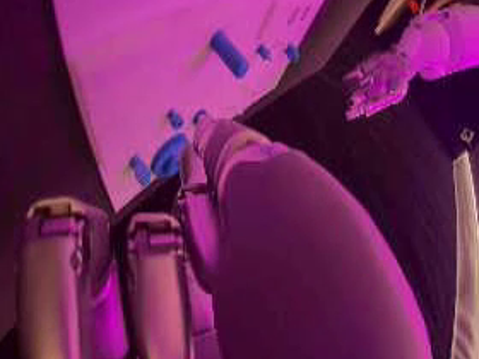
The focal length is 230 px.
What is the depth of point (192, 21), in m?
0.16
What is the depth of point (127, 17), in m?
0.11
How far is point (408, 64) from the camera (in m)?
0.37
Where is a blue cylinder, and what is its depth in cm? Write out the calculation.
Location: (238, 64)
Edges: (213, 36), (246, 73)
Apparent span = √((246 − 213)² + (73 − 36)²) = 50 px
Actual span ≈ 4.0 cm
Depth = focal length × actual span ÷ apparent span = 230 × 4.0 ÷ 50 = 18.4 cm
